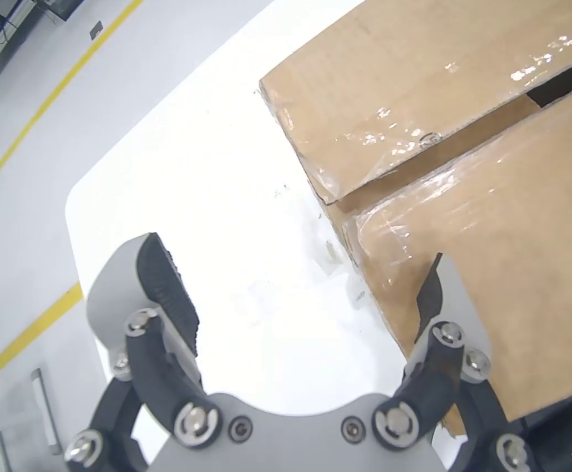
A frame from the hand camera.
The distance from the camera to the spot at 526,394 exceeds that to the spot at 435,340 by 3 cm.
When the spot at 388,79 and the bare tabletop at 204,169 are compared by distance to the camera, the closer is the spot at 388,79.
Depth-wise, of the spot at 206,319 and the spot at 190,401, the nearer is the spot at 190,401.
The distance between the lens and the spot at 76,282 is 146 cm.
